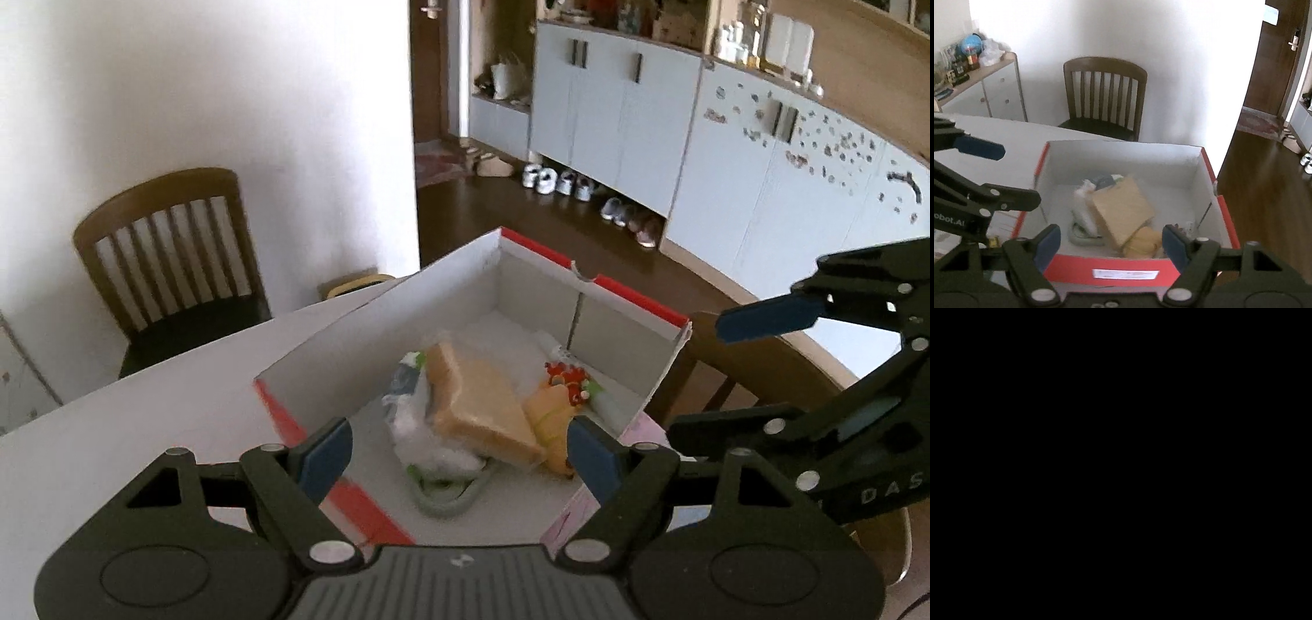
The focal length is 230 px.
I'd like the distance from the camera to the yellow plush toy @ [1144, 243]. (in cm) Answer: The yellow plush toy @ [1144, 243] sits about 30.3 cm away.
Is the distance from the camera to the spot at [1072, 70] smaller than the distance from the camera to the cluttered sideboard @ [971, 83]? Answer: no
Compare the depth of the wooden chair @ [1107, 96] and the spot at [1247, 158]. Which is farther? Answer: The spot at [1247, 158] lies farther out.
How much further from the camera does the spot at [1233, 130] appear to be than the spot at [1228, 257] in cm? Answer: Roughly 109.0 cm farther from the camera.
